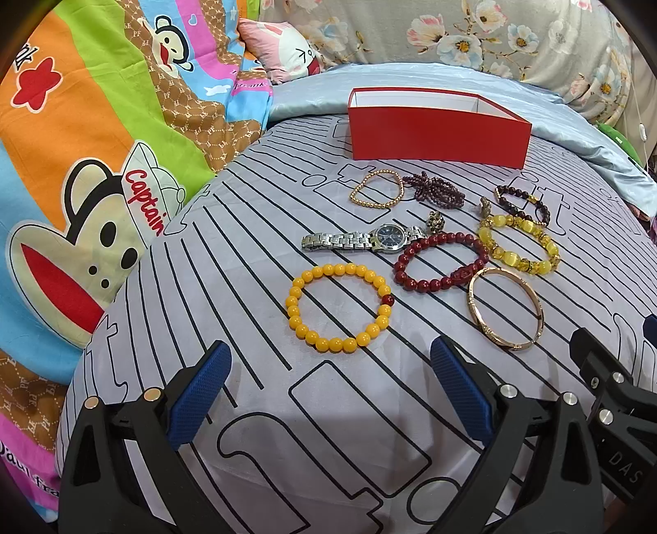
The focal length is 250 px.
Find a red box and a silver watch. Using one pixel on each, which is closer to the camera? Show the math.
Red box: at (393, 123), depth: about 23.7 cm
Silver watch: at (391, 238), depth: about 17.7 cm
Depths: 17.7 < 23.7
Closer: silver watch
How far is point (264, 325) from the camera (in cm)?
14.9
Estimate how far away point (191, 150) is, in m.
0.324
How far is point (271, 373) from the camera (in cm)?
12.7
